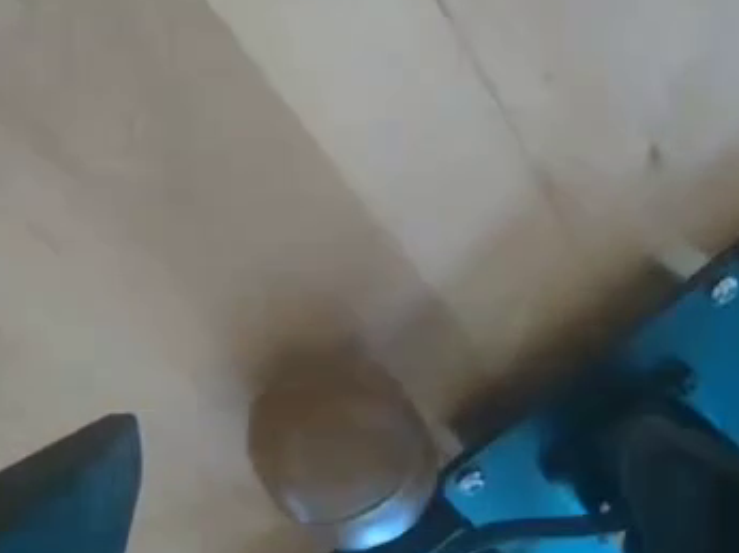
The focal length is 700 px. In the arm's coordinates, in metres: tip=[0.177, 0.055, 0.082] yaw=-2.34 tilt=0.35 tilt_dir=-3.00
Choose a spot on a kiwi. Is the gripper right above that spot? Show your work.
Kiwi: pixel (339, 457)
Spot straight below the gripper: (271, 212)
Gap right in the picture: about 0.008 m
Gap up in the picture: about -0.057 m
Picture right, in the arm's axes = (cos(yaw), sin(yaw)) = (cos(-2.34), sin(-2.34)) = (-0.696, -0.718)
Picture up, in the arm's axes = (-sin(yaw), cos(yaw)) = (0.718, -0.696)
Move = gap right * picture right + gap up * picture up = 0.008 * (-0.696, -0.718) + (-0.057) * (0.718, -0.696) = (-0.046, 0.034) m
New position = tip + move = (0.177, 0.055) + (-0.046, 0.034) = (0.131, 0.089) m
Distance to move = sqrt((-0.046)^2 + 0.034^2) = 0.057 m
Lined up (within 0.02 m)? 0.057 >= 0.02, so no
